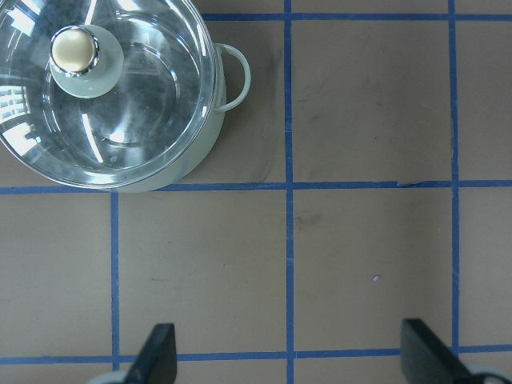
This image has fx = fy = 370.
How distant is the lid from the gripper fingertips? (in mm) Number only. 365
